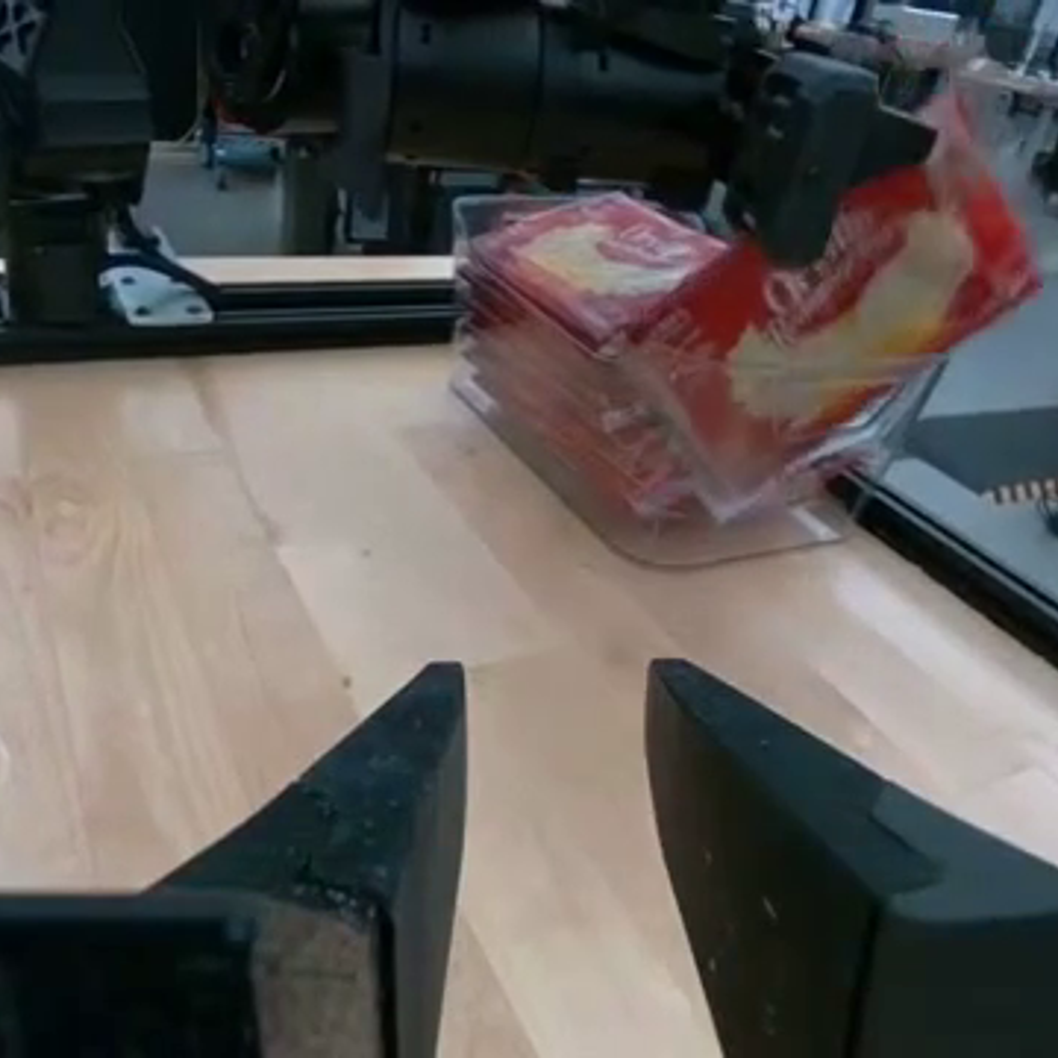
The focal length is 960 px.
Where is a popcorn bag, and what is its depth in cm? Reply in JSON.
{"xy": [695, 377], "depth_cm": 39.7}
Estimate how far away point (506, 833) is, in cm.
29.7
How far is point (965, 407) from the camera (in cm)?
311.2
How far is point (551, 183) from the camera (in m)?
0.327
